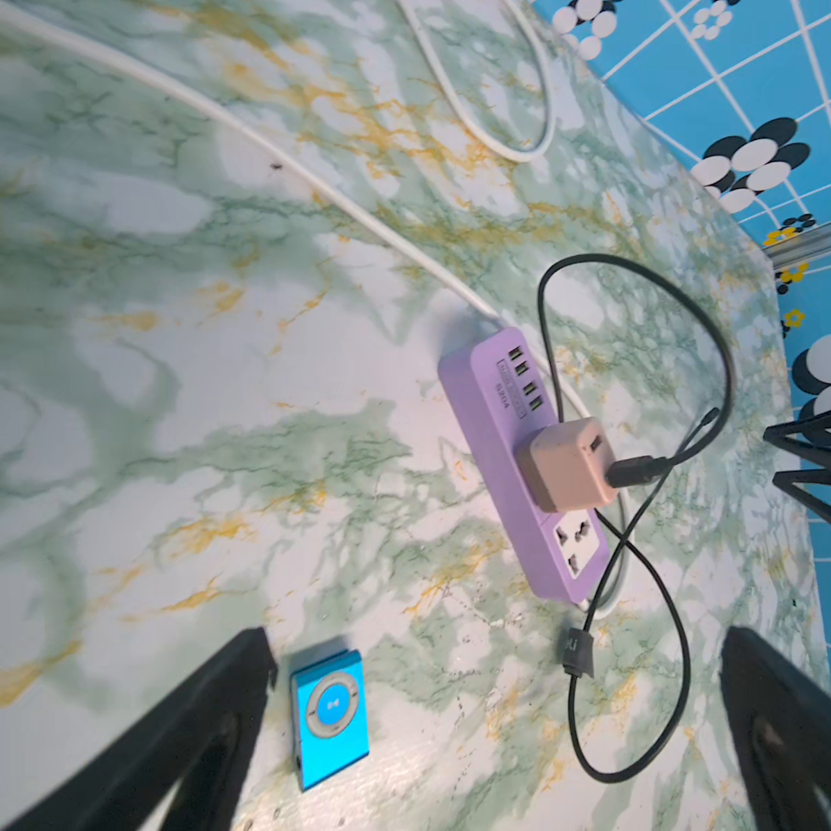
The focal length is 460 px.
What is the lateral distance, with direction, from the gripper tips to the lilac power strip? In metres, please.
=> About 0.005 metres right, I think.
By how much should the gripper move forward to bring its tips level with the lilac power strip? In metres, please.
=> Approx. 0.187 metres.
